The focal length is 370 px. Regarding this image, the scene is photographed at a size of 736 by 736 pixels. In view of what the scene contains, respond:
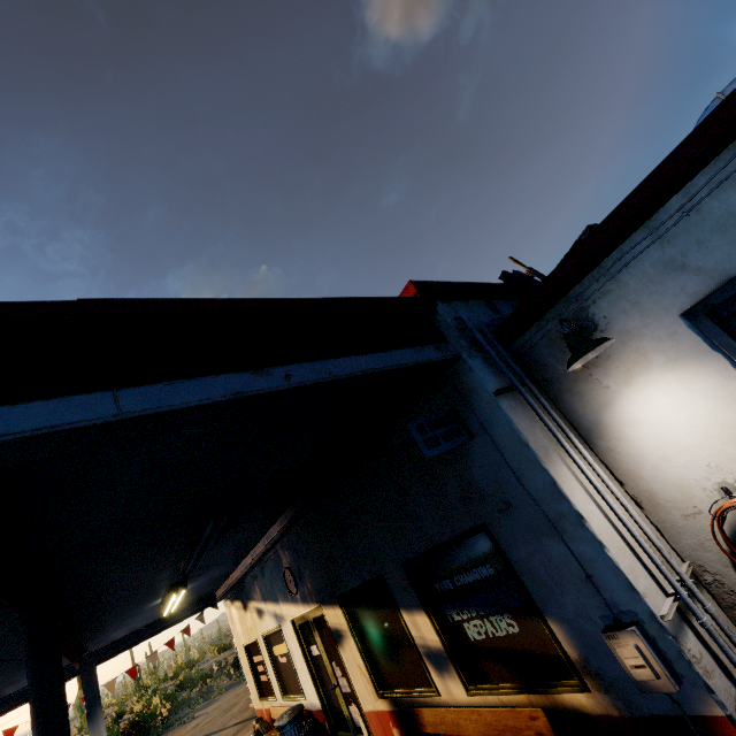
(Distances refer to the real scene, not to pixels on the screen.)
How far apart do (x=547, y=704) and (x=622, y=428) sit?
281cm

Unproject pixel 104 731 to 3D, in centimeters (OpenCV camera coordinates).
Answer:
(-553, 763, 771)

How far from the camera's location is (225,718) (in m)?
16.9

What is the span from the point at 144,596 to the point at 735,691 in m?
8.79

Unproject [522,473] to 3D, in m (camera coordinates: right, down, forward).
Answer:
(1.47, 1.00, 3.50)

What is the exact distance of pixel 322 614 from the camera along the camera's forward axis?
23.8ft

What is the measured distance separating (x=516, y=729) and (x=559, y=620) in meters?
1.39

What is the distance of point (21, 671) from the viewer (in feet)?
24.3

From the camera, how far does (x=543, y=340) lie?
4.07 meters

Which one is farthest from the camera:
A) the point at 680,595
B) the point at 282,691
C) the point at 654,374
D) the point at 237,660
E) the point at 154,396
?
the point at 237,660

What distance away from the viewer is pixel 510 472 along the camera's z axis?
3.60 m

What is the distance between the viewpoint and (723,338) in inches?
120

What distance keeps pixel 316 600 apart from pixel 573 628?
5277mm

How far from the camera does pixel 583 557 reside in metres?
3.16

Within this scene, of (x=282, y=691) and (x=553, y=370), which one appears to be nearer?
(x=553, y=370)

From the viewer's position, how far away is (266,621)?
9.58 metres

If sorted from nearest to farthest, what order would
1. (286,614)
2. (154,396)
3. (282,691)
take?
(154,396)
(286,614)
(282,691)

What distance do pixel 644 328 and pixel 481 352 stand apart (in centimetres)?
147

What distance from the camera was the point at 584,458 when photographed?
11.6 ft

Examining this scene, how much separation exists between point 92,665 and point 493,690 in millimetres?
9104

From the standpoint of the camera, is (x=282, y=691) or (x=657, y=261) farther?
(x=282, y=691)

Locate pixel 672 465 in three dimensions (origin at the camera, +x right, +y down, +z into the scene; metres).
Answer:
(2.76, 0.88, 3.34)

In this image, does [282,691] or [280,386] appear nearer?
[280,386]
